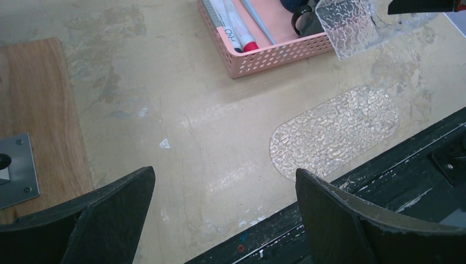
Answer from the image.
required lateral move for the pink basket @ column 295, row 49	right
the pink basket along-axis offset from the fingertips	32 centimetres
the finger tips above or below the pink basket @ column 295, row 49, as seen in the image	below
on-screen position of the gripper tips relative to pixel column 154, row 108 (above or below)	below
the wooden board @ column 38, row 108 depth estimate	37 centimetres
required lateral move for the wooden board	left
